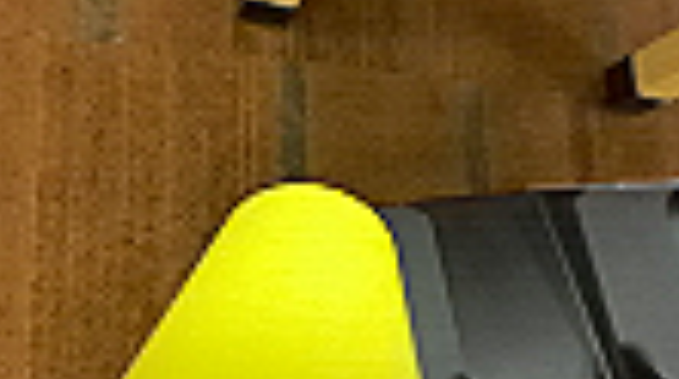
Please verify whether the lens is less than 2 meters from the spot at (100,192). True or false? True.
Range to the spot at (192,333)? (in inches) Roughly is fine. 5 inches.
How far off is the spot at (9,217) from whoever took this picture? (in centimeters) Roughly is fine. 72 centimeters.
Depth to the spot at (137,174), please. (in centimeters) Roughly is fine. 78 centimeters.
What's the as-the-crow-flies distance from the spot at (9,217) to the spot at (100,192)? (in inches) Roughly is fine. 5 inches.
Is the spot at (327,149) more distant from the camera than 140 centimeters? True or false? False.
